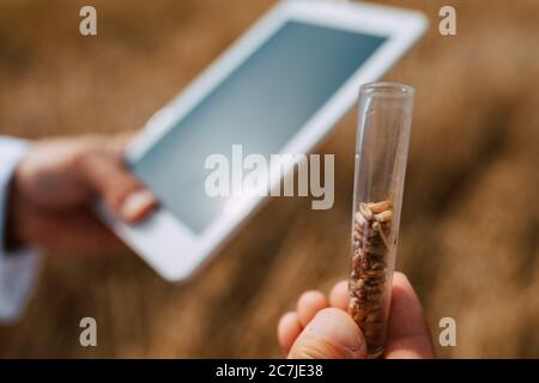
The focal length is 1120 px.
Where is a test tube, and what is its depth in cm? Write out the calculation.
Location: (377, 205)
Opposite edges: (368, 356), (387, 83)
Size in the image = sqrt((387 - 368)^2 + (356 - 83)^2) = 274 px
Physical size: about 8.2 cm
Distance from the camera = focal length * physical size / size in the image = 1120 * 8.2 / 274 = 33.5 cm
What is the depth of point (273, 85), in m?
0.464
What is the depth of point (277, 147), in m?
0.443
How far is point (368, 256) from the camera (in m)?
0.337
